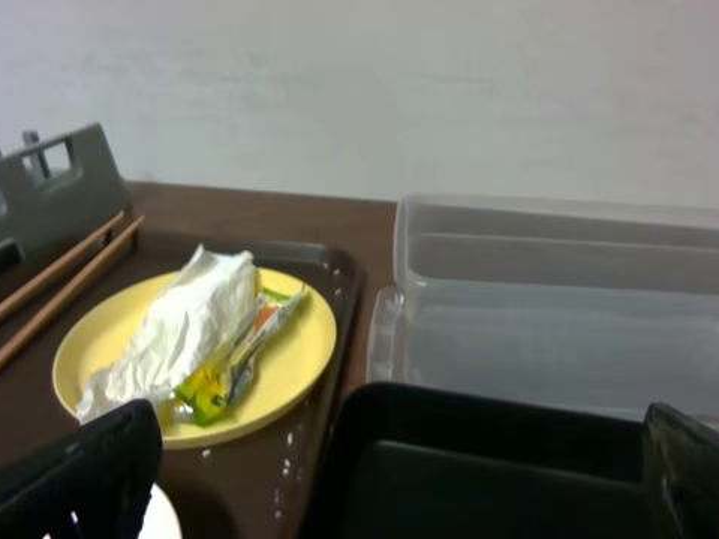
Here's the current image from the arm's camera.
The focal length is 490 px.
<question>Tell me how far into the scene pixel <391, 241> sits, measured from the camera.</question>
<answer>20.5 in</answer>
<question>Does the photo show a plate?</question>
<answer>Yes</answer>
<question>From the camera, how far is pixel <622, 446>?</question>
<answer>10.1 in</answer>
